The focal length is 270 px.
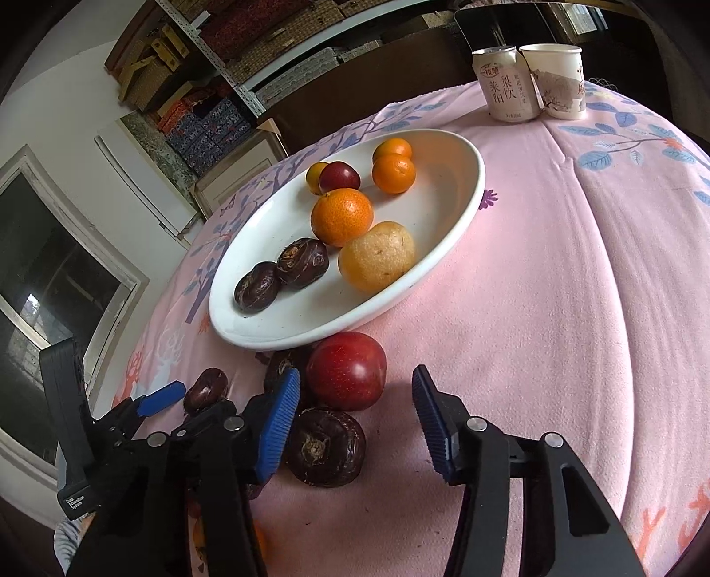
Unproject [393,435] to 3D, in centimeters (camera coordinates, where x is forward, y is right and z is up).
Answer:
(11.7, 1.7, -6.2)

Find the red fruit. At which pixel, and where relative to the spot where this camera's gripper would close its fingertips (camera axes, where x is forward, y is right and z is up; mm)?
(346, 371), offset (-15, -6, 7)

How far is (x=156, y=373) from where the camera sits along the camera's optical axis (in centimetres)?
28.1

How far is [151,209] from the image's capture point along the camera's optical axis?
3.508ft

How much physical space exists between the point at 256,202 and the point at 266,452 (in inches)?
17.84

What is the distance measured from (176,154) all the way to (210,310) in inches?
63.32

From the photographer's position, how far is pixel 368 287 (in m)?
0.14

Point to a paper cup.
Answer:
(555, 80)

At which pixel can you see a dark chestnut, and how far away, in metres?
(326, 446), 0.108 metres

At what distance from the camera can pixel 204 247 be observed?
46.7 centimetres

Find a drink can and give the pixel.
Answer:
(504,84)

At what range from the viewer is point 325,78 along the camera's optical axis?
0.80 metres

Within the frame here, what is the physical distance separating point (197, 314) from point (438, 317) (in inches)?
11.70

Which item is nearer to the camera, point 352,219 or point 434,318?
point 434,318

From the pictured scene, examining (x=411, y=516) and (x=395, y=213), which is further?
(x=395, y=213)

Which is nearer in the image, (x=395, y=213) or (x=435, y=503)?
(x=435, y=503)

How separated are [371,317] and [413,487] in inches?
3.22

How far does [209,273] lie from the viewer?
0.36 meters

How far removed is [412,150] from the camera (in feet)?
0.75

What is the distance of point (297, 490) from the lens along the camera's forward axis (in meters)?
0.12

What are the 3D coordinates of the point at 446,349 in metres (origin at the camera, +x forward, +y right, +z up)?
(0.129, 0.044, -0.023)

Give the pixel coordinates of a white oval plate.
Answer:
[462, 213]
